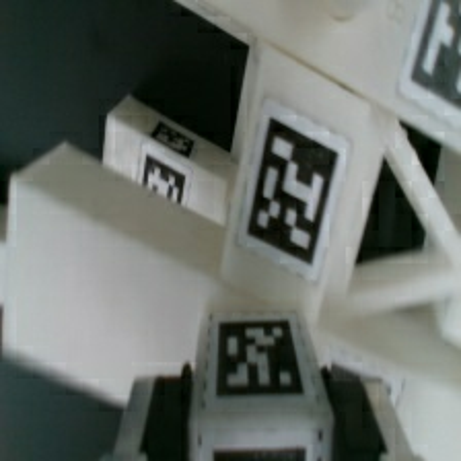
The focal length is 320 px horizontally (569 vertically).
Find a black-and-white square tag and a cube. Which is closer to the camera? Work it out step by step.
Black-and-white square tag: pixel (293, 184), depth ~ 9.3 cm
Cube: pixel (260, 392), depth ~ 6.8 cm
Compare the depths: 6.8 < 9.3
Closer: cube
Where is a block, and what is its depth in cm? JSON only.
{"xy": [145, 147], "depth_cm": 16.3}
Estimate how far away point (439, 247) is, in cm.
10.7
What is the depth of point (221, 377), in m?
0.07
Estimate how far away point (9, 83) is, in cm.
18.2
